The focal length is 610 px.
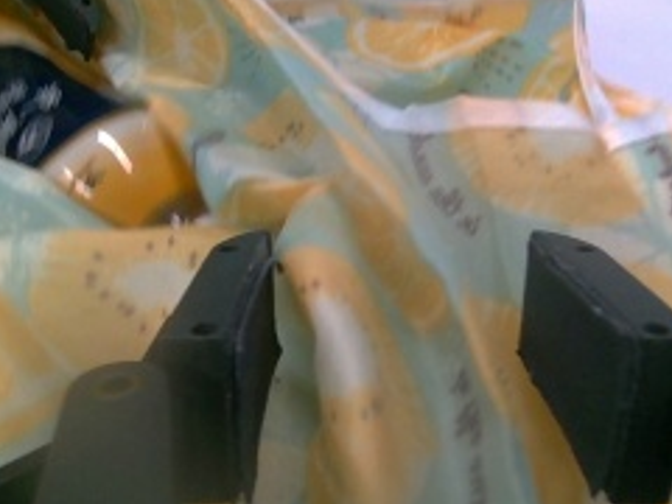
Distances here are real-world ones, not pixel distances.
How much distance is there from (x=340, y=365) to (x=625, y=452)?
5.2 cm

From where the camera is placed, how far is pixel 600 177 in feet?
0.51

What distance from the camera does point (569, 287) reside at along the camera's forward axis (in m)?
0.08

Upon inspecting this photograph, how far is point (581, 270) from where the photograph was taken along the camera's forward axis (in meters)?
0.09

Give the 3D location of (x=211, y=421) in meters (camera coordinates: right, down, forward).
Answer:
(-0.015, 0.020, 0.072)

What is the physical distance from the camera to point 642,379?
0.07 m

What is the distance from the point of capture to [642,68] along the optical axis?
24.1 centimetres

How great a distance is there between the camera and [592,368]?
0.253 ft

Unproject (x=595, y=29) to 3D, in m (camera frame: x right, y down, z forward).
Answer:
(0.113, -0.098, 0.261)

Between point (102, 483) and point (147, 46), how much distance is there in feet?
0.57

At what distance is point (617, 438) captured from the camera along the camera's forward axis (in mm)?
72

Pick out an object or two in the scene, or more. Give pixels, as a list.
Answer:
- bottle [54, 133]

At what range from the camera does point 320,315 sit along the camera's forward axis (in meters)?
0.10
